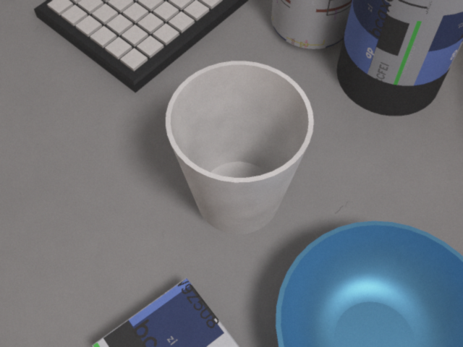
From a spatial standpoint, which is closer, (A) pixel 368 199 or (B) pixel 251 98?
(B) pixel 251 98

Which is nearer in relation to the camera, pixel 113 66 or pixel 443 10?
pixel 443 10

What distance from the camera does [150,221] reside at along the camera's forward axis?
43.4cm

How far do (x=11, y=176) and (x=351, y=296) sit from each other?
270 mm

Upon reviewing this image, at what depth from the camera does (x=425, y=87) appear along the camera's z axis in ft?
1.483

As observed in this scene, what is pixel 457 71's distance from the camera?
504 millimetres

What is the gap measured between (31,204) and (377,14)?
0.939 ft

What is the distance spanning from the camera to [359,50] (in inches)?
17.42

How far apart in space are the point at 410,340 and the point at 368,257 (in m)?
0.059

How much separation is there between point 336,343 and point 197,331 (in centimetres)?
9.3

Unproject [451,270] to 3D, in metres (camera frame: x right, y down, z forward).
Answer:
(0.142, 0.063, 0.379)

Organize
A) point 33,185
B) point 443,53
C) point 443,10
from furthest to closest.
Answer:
point 33,185 > point 443,53 > point 443,10

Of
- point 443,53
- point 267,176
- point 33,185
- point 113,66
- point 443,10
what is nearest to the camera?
point 267,176

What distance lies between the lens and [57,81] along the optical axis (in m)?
0.499

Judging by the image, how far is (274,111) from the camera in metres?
0.397

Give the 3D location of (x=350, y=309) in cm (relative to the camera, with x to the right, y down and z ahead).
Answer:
(8.1, 9.2, 39.7)

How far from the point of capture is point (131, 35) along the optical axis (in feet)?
1.648

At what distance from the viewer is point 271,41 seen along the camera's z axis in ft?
1.711

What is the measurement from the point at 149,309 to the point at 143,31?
0.247m

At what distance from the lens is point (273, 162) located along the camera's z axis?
43.3 centimetres

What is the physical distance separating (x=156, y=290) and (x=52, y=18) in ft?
0.872

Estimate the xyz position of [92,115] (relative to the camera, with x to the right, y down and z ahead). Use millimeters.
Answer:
(-114, -48, 482)
